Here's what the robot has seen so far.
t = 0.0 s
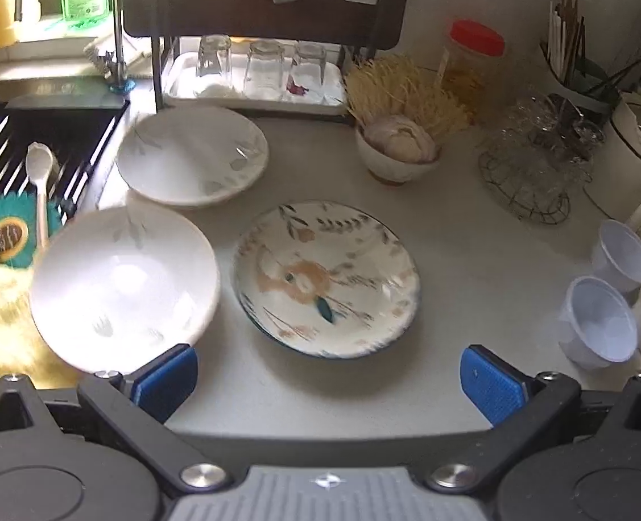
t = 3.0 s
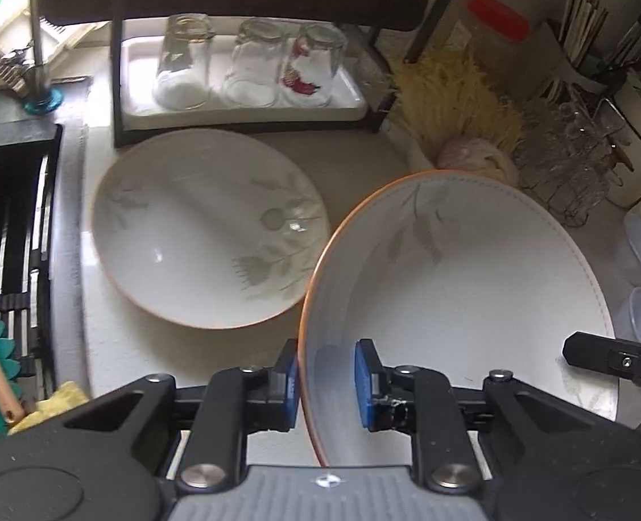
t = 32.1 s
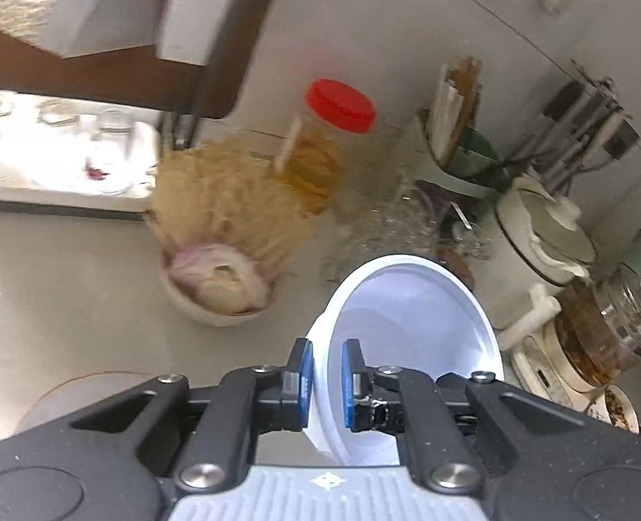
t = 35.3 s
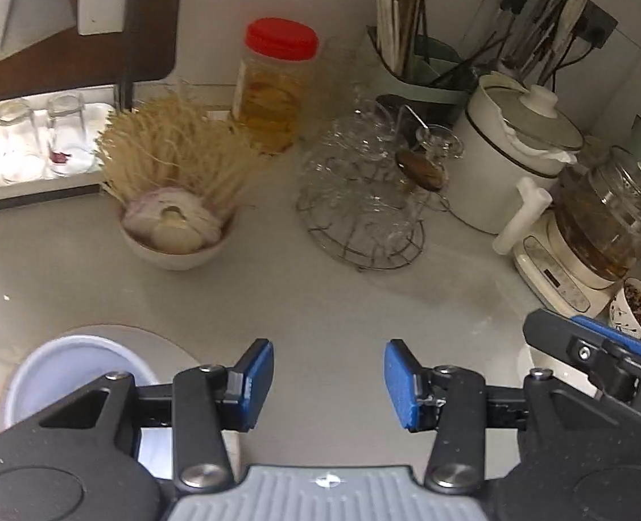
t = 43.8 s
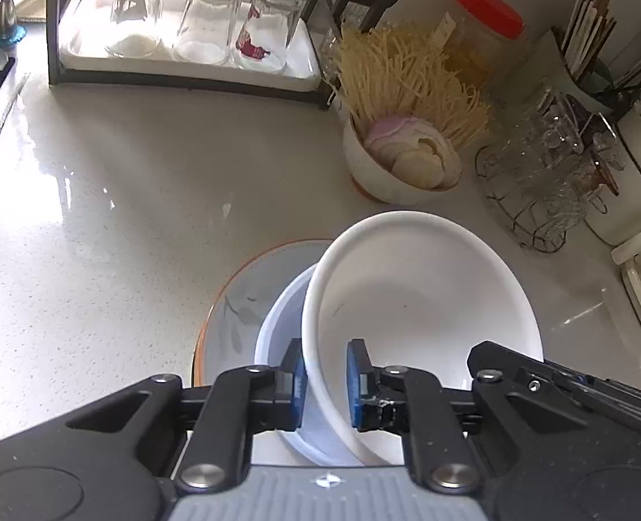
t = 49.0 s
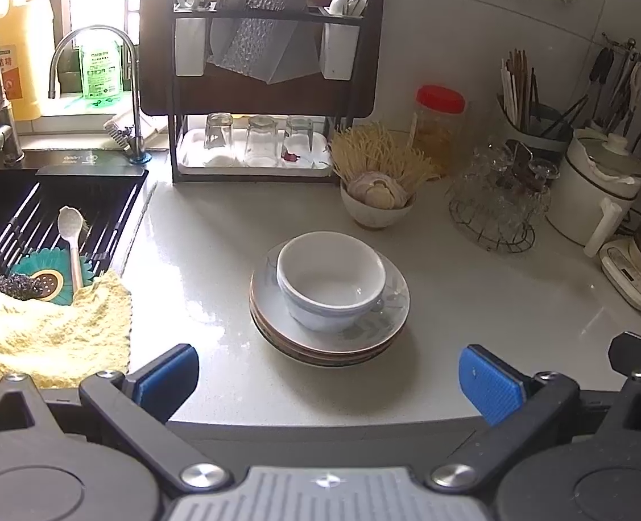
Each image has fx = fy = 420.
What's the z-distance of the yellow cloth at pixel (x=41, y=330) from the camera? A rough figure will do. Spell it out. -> Seventeen inches
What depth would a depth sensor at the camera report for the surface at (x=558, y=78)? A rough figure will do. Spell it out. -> Thirty inches
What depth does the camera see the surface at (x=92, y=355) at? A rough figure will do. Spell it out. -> Seventeen inches
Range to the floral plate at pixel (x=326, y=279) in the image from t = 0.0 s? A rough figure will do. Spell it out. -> Seventeen inches
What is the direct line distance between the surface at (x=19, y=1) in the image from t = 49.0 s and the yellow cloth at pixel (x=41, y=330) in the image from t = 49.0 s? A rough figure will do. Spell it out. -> Twenty-six inches
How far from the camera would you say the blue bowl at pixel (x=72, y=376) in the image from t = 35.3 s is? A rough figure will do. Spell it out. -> Nine inches
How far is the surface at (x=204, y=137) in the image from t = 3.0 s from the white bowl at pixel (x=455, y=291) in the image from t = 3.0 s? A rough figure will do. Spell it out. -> Ten inches
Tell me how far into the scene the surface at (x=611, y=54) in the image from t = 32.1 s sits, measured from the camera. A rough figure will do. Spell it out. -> Twenty-three inches
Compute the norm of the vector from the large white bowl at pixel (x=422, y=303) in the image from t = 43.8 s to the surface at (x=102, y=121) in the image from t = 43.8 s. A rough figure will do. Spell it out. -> Twelve inches
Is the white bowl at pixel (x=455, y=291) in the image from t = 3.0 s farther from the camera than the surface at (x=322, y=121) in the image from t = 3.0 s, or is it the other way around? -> The surface at (x=322, y=121) in the image from t = 3.0 s
